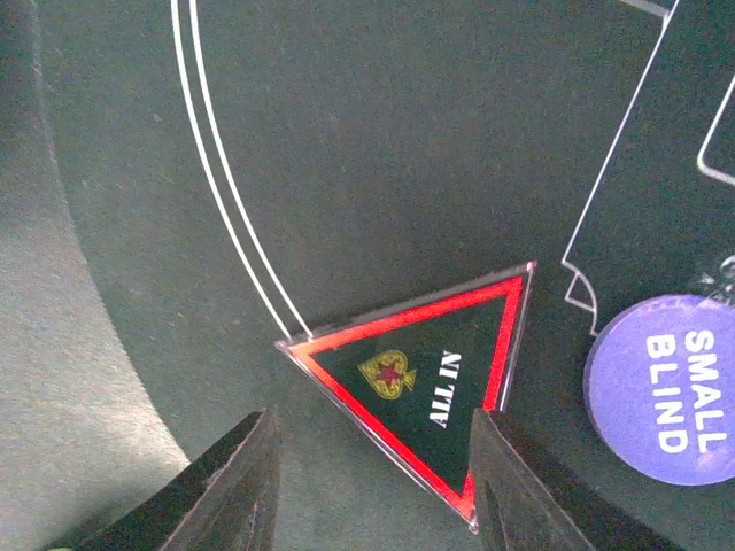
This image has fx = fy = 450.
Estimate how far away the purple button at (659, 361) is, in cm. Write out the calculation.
Physical size ≈ 4.5 cm
Edge pixels: (659, 297), (659, 480)
Size in the image = 480 − 297 = 183 px
Depth = focal length × physical size / size in the image = 450 × 4.5 / 183 = 11.1 cm
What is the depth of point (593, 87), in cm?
11.7
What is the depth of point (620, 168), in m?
0.116
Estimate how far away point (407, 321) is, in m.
0.119
